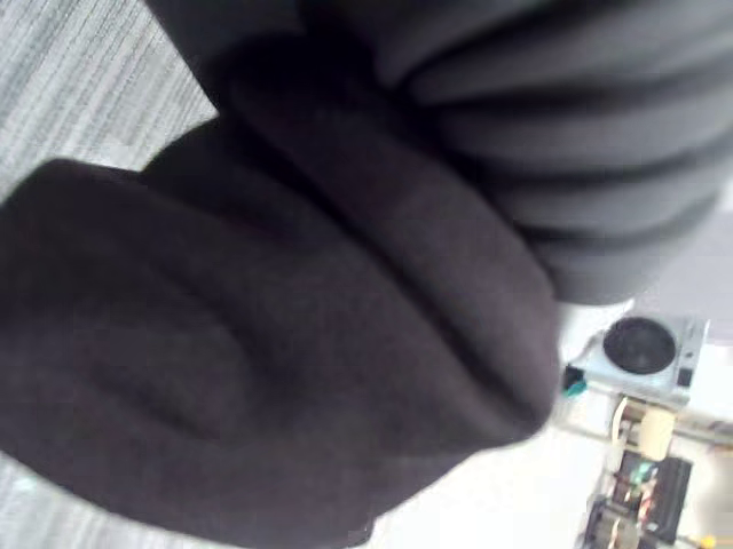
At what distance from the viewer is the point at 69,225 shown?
2.82 inches

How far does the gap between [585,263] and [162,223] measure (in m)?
0.080

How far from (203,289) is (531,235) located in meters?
0.063

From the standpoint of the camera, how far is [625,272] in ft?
0.222

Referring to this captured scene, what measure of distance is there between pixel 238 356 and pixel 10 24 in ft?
2.145

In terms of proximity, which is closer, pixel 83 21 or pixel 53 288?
pixel 53 288

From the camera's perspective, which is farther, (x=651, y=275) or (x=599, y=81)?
(x=651, y=275)

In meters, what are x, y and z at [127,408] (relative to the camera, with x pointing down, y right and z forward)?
(0.025, -0.050, 0.070)

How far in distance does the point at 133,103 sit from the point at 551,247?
0.679 meters

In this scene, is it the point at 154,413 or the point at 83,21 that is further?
the point at 83,21

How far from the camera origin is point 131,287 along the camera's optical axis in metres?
0.066

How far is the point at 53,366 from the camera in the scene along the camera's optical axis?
6.7 cm

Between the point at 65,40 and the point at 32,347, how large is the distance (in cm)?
63.4

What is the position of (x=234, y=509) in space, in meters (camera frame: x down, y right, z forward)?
(0.047, -0.030, 0.074)

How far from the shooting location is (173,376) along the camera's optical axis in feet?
0.214

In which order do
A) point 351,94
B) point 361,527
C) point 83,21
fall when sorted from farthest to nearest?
1. point 83,21
2. point 361,527
3. point 351,94

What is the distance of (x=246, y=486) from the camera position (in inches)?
2.87

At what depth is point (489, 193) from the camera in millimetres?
65

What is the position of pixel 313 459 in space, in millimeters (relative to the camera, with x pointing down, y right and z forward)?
(36, -13, 72)

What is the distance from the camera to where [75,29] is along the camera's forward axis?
471 mm

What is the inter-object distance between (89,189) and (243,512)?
0.246 feet

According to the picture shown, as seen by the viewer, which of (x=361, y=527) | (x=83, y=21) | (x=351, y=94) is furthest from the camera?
(x=83, y=21)

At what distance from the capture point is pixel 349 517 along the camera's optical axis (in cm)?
7.7
